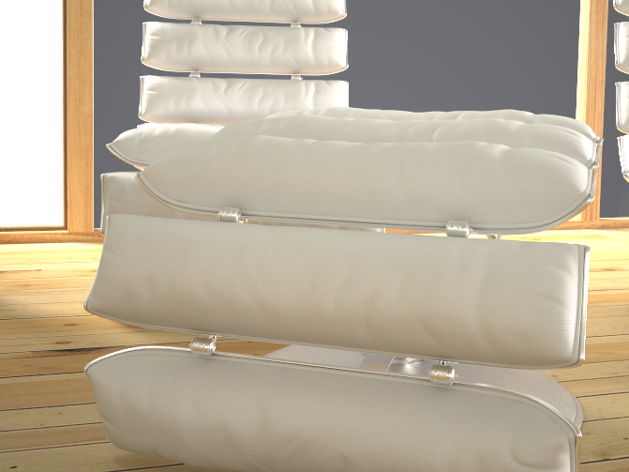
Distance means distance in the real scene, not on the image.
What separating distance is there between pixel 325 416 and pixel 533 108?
7.95 ft

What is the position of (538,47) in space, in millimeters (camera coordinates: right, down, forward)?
(841, -706, 3046)

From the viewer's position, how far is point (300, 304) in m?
0.88

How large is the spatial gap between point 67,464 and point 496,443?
20.6 inches

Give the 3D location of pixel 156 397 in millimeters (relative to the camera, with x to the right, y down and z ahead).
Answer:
(-178, 181, 962)

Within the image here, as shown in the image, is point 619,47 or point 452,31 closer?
point 619,47

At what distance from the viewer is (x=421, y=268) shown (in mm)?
840

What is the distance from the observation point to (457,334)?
2.72ft

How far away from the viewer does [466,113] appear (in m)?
1.27

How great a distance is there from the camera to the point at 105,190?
1651 millimetres

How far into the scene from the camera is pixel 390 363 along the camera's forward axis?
3.82 feet

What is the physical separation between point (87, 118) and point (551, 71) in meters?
1.69

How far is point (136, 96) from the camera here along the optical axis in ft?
8.87

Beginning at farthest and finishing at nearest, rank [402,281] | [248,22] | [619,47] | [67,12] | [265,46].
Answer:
[248,22] → [67,12] → [265,46] → [619,47] → [402,281]

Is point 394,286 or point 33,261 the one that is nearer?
point 394,286

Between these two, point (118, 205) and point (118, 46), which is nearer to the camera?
point (118, 205)

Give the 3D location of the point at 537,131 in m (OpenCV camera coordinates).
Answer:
(0.29, -0.14, 1.07)

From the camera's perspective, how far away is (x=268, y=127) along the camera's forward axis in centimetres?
119

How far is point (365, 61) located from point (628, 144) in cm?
119

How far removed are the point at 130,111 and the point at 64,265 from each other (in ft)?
2.07

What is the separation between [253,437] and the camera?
92cm

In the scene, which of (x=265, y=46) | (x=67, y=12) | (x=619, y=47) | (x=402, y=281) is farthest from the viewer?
(x=67, y=12)

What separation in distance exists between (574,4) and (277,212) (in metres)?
2.44
